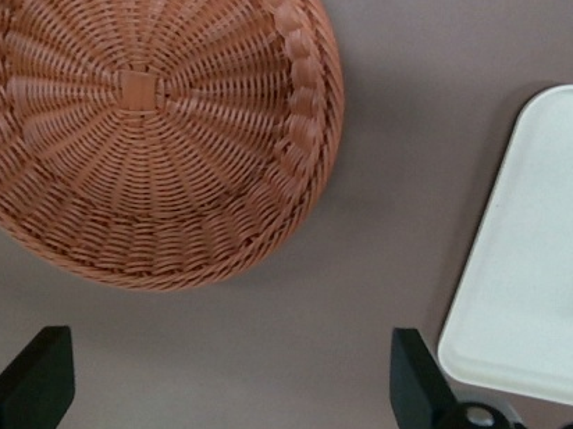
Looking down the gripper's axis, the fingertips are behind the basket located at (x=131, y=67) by 24.7 cm.
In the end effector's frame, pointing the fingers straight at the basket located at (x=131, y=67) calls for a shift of 9.2 cm left and 8.1 cm up.
